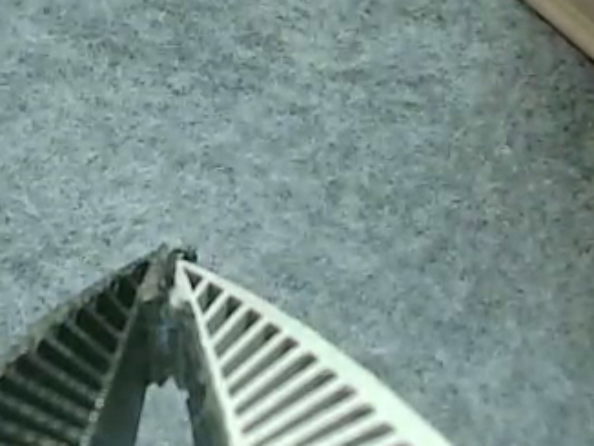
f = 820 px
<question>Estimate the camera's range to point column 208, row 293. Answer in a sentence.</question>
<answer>The z-distance from the camera to point column 208, row 293 is 11.8 cm.</answer>
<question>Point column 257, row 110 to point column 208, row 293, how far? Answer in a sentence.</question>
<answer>Taking depth into account, point column 257, row 110 and point column 208, row 293 are 9.2 cm apart.</answer>
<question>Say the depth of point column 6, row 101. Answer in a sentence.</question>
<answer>Point column 6, row 101 has a depth from the camera of 19.6 cm.</answer>
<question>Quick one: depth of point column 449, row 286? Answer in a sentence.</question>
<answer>From where the picture was taken, point column 449, row 286 is about 18.9 cm away.</answer>
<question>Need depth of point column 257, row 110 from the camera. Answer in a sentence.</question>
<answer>From the look of it, point column 257, row 110 is 20.2 cm from the camera.</answer>
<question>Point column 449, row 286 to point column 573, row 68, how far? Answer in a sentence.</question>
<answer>In the real scene, point column 449, row 286 and point column 573, row 68 are separated by 6.9 cm, point to point.</answer>
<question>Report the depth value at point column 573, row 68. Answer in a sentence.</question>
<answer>The camera is separated from point column 573, row 68 by 21.5 cm.</answer>
